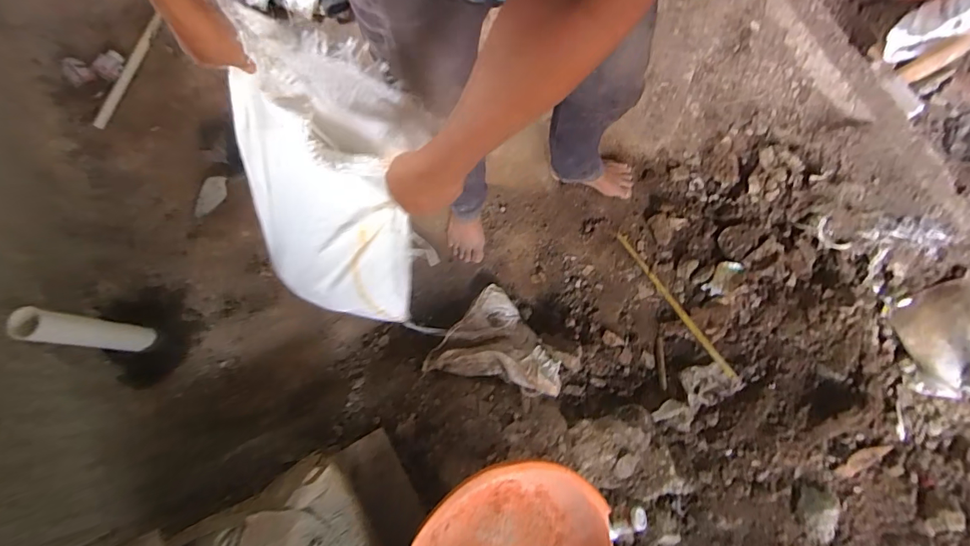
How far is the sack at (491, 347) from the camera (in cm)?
102.8
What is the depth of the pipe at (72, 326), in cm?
90.0
